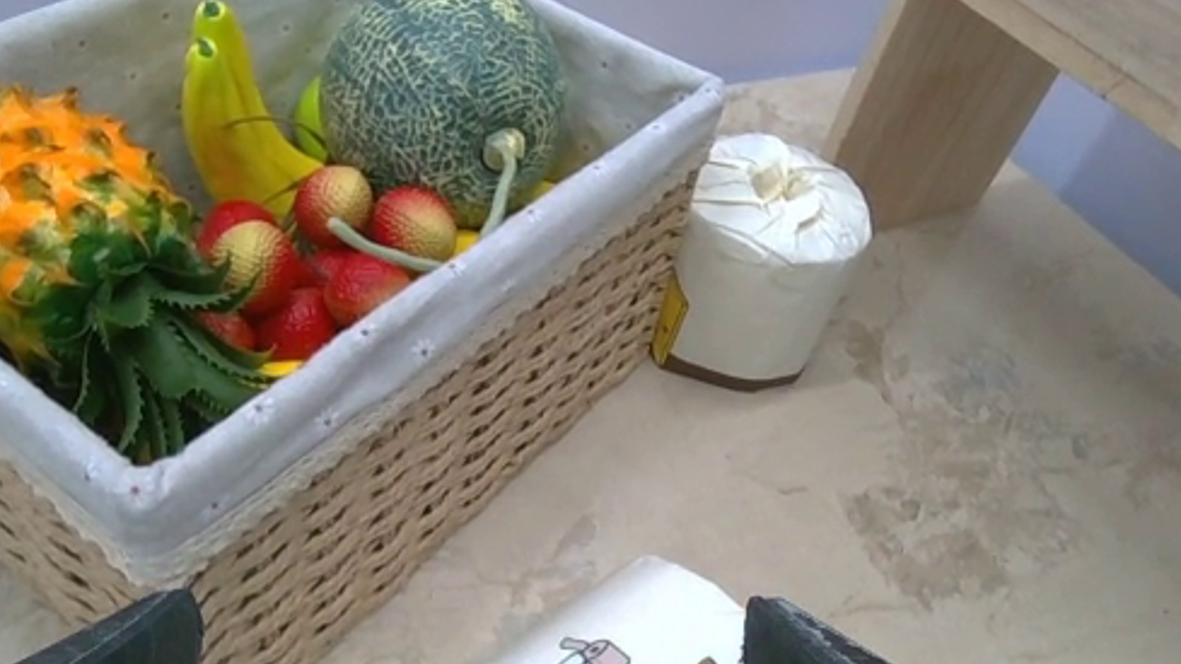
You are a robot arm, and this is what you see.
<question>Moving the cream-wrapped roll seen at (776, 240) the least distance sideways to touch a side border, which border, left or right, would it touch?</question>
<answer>Right.</answer>
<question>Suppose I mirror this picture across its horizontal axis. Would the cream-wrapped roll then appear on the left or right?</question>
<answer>Right.</answer>
